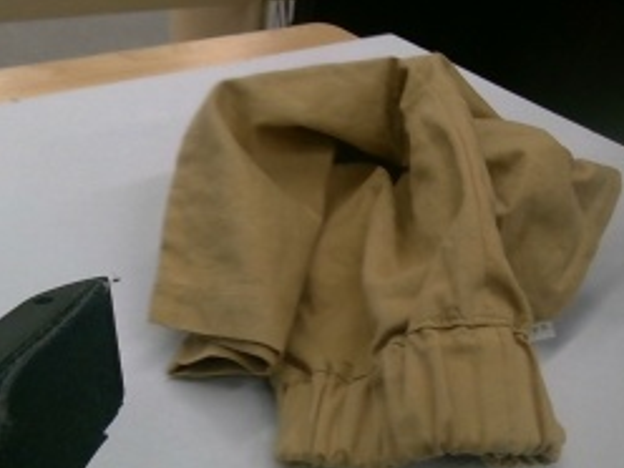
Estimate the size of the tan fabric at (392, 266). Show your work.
Real span ~ 18.9 cm
Edges: (167, 216), (565, 305)
Apparent span = sqrt((565 - 167)**2 + (305 - 216)**2) = 408 px
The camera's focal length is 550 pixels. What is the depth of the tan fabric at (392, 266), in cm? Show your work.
Distance = focal length * real span / apparent span = 550 * 18.9 / 408 = 25.5 cm
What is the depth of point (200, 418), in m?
0.218
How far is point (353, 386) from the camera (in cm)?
20.5
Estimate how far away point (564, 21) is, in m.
0.920
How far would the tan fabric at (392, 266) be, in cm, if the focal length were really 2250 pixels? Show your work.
Distance = focal length * real span / apparent span = 2250 * 18.9 / 408 = 104.2 cm
